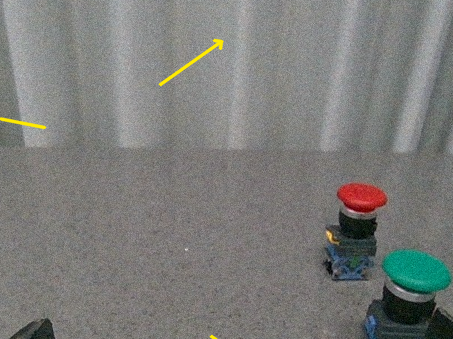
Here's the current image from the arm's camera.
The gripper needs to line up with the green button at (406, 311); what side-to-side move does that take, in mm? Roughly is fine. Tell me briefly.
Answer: Should be 120 mm to the right.
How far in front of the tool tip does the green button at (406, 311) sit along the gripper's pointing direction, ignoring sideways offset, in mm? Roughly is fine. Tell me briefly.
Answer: Estimated 132 mm.
